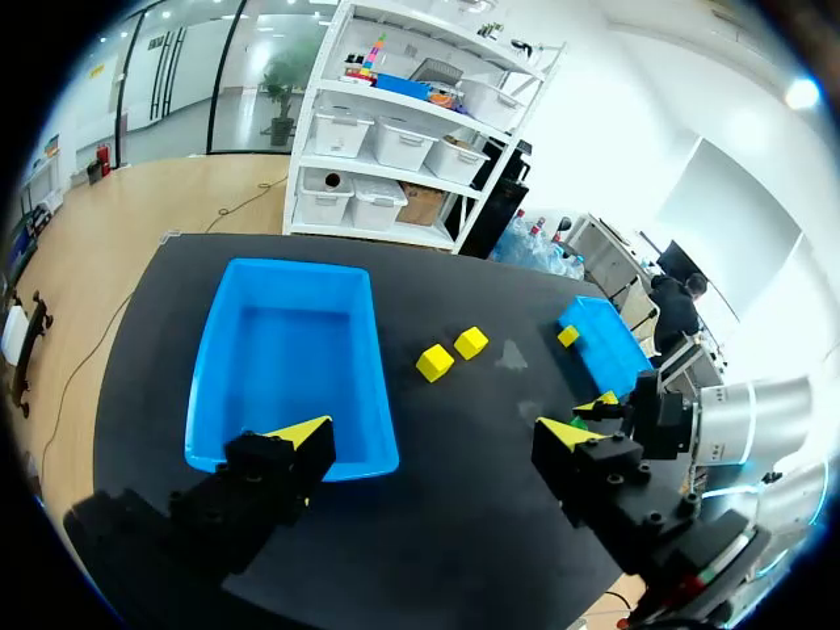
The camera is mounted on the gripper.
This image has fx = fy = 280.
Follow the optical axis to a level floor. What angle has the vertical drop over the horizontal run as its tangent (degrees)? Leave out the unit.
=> 42
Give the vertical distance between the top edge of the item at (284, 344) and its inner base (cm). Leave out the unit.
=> 6.9
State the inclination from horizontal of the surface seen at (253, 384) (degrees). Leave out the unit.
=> 1
